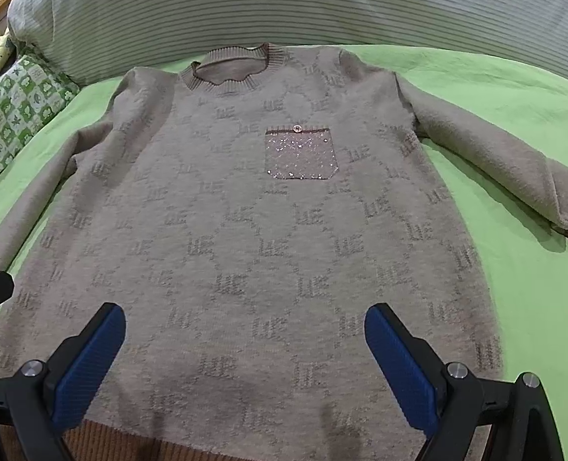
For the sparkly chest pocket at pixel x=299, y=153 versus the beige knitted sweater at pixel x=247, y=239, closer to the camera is the beige knitted sweater.
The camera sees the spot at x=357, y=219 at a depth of 26.0 cm.
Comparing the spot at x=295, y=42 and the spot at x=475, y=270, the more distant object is the spot at x=295, y=42.
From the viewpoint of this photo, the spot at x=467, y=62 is 38.8 cm away.
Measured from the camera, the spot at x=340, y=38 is 41.3 cm away.
